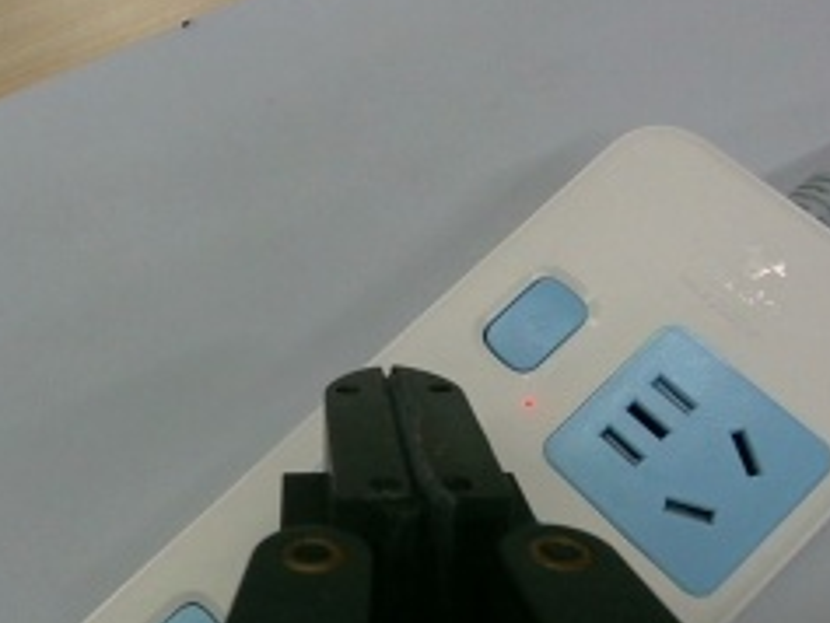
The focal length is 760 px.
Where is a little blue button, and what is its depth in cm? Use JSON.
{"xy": [534, 323], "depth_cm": 13.5}
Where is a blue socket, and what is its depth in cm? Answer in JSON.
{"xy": [691, 460], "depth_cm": 12.3}
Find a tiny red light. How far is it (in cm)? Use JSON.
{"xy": [530, 400], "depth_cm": 13.0}
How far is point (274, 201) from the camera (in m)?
0.185
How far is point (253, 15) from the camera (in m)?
0.206
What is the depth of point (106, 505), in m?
0.165
